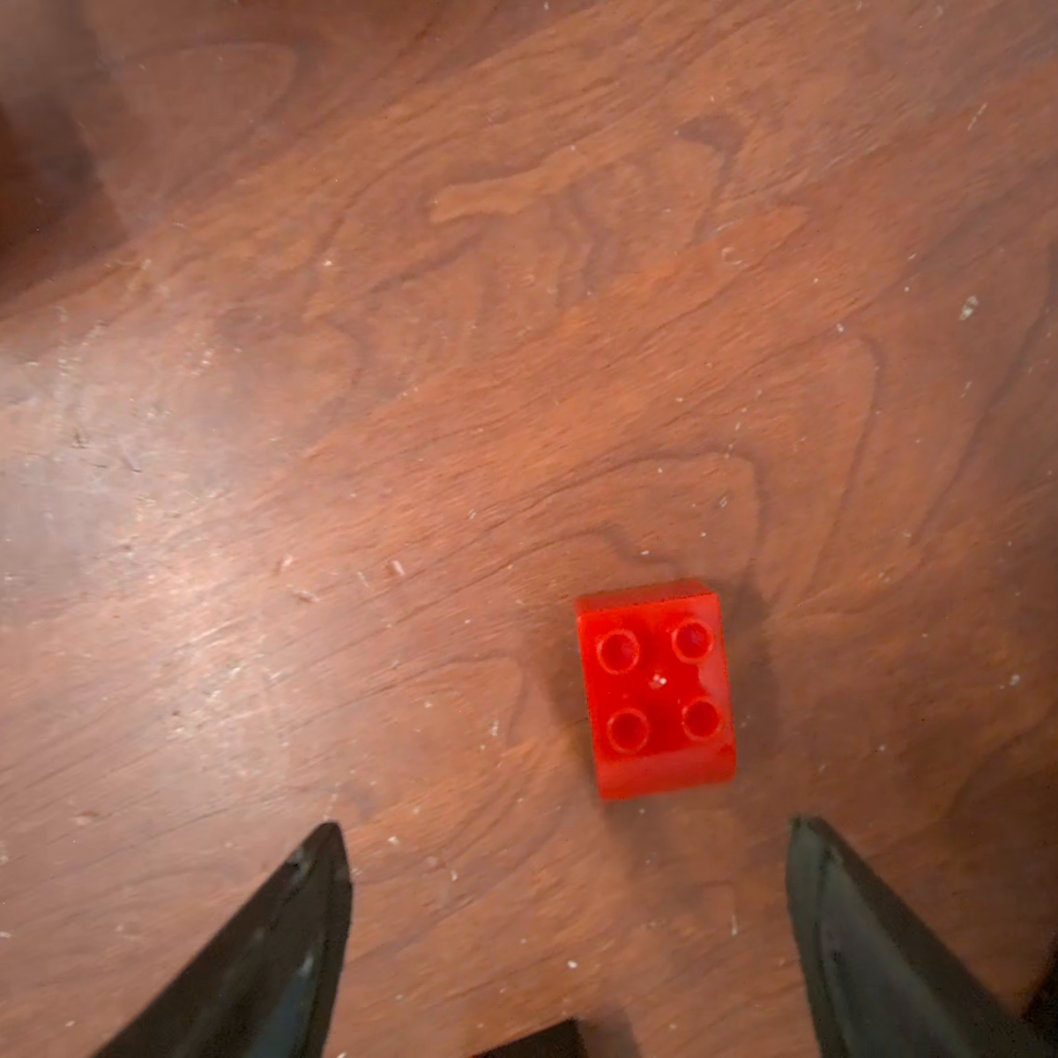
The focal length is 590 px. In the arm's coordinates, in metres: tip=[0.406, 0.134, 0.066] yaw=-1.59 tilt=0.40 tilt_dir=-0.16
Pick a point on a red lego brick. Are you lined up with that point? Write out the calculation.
Red lego brick: at (653, 659)
Where the gripper would land: (565, 717)
Error right in the image ≈ 0.019 m
Error up in the image ≈ 0.019 m
Image right, in the arm's axes = (cos(yaw), sin(yaw)) = (cos(-1.59), sin(-1.59)) = (-0.019, -1.000)
Image up, in the arm's axes = (-sin(yaw), cos(yaw)) = (1.000, -0.019)
Move = error right × image right + error up × image up = 0.019 × (-0.019, -1.000) + 0.019 × (1.000, -0.019) = (0.019, -0.019) m
Target = tip + move = (0.406, 0.134) + (0.019, -0.019) = (0.425, 0.115) m
Distance to move = √(0.019² + (-0.019)²) = 0.027 m
Lined up (within 0.02 m)? 0.027 ≥ 0.02, so no
